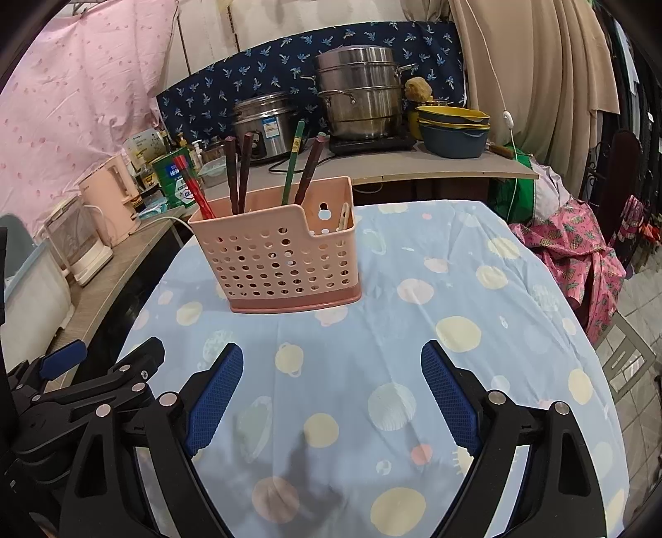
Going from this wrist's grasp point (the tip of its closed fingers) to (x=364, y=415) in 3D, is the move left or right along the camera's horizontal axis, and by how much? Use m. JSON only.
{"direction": "right", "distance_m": 0.028}

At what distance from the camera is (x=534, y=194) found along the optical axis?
63.1 centimetres

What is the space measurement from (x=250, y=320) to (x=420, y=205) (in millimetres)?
389

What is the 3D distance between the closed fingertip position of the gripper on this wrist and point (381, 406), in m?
0.129

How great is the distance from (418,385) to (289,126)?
89.5 centimetres

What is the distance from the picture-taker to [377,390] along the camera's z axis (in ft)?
0.751

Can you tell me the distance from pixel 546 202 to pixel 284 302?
0.880 m

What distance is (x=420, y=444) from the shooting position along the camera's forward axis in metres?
0.181

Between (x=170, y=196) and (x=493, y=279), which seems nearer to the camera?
(x=493, y=279)

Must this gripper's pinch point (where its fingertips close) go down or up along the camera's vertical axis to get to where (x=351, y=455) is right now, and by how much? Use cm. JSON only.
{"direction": "down", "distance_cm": 11.9}

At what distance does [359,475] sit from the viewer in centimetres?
17.0

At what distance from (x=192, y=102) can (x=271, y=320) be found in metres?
1.197

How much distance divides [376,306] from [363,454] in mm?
174

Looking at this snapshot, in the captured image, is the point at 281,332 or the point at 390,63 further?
the point at 390,63

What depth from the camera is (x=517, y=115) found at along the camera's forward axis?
72.9 cm

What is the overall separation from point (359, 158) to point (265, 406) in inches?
27.87

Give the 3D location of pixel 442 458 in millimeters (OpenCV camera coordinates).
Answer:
(95, 156, 166)

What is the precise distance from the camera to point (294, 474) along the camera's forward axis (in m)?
0.177

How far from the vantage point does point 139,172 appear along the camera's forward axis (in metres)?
0.780

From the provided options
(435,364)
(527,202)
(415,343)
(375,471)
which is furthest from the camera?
(527,202)

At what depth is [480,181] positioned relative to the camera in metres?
0.663

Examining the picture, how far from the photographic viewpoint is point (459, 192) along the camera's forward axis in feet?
2.302

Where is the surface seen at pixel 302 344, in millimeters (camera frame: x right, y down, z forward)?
(-34, 75, 284)

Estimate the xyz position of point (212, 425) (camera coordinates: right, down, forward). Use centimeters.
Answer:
(-4.3, 5.3, 7.4)

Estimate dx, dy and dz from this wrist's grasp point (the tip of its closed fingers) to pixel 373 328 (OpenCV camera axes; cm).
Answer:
(4.5, 2.0, 15.6)

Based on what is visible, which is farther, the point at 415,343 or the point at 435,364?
the point at 415,343

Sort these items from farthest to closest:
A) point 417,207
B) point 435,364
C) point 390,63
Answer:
point 390,63 → point 417,207 → point 435,364
